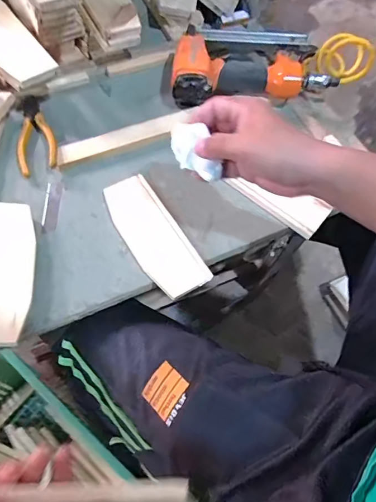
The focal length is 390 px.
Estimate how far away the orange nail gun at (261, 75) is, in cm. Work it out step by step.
Opposite edges: (171, 94), (339, 81)
Actual span ≈ 27.6 cm
Apparent span = √((339 − 171)² + (94 − 81)²) = 169 px
Distance = focal length × actual span / apparent span = 390 × 27.6 / 169 = 63.7 cm
